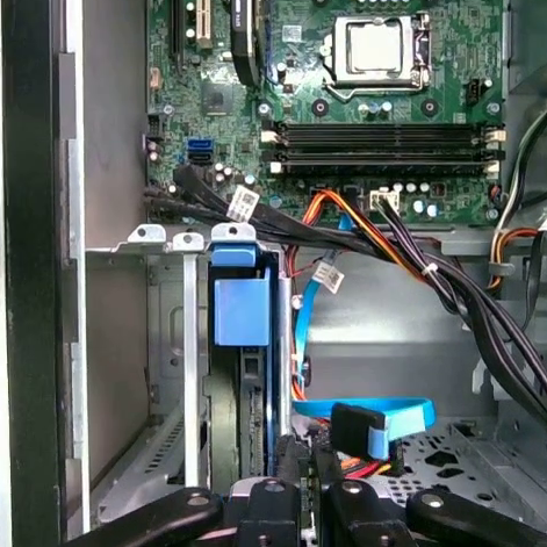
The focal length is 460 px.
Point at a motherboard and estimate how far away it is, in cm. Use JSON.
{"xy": [362, 95], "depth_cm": 31.5}
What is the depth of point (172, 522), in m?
0.096
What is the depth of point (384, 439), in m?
0.126
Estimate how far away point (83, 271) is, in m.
0.172
